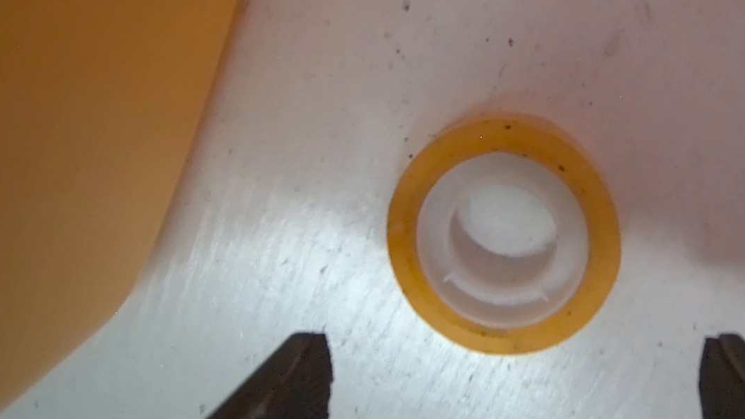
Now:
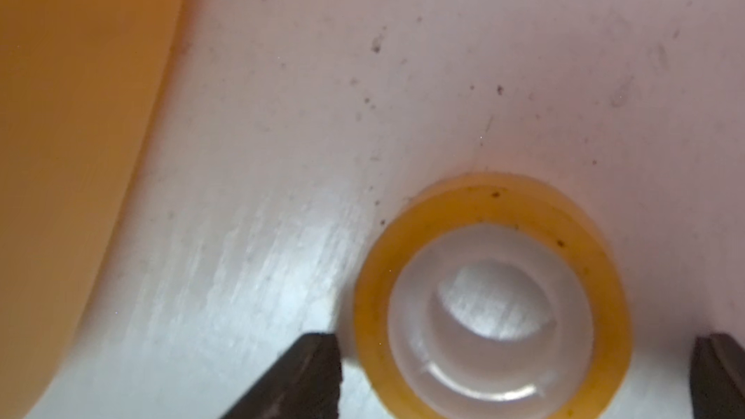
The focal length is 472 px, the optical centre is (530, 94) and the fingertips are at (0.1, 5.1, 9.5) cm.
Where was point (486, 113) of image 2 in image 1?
[499, 61]
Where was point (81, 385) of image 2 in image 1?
[153, 299]
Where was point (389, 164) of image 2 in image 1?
[416, 105]
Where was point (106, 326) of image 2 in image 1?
[175, 248]
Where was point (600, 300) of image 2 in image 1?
[595, 219]
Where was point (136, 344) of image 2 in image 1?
[199, 263]
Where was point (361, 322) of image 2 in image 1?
[394, 238]
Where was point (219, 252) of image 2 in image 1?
[271, 183]
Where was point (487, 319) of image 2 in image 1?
[499, 235]
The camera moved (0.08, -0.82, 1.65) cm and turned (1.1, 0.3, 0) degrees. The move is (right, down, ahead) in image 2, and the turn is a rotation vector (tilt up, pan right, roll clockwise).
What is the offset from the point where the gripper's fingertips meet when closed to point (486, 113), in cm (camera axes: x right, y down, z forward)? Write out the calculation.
In image 1: (499, 61)
Lens distortion: small, but non-square pixels can throw off triangulation
Estimated depth: about 9.0 cm
Right of the camera = (x - centre x) * depth / focal length = (486 - 530) * 9.0 / 472 = -0.8 cm
Down from the camera = (y - centre y) * depth / focal length = (113 - 94) * 9.0 / 472 = 0.4 cm
Offset = (right, down, depth) - fingertips = (-0.8, 0.4, 9.0) - (0.1, 5.1, 9.5) = (-0.9, -4.7, -0.5) cm
Between the fingers? no
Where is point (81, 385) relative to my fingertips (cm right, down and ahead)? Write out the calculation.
In image 1: (153, 299)
Lens distortion: small
Without the rotation = (153, 299) rotated by (-1.1, -0.3, 0) degrees = (146, 311)
Disparity in y = 311 - 385 = -74 px
Pixels from centre = 311 - 94 = 217 px
Depth = (focal length * move down - pixels from centre * move ahead) / disparity = (472 * (-0.82) - 217 * 1.65) / (-74) = (-387.04 - 358.05) / (-74) = -745.09 / (-74) = 10.1 cm
Right of the camera: about -9.6 cm
Down from the camera: about 5.8 cm
Offset = (right, down, depth) - fingertips = (-9.6, 5.8, 10.1) - (0.1, 5.1, 9.5) = (-9.7, 0.7, 0.6) cm
Between the fingers? no
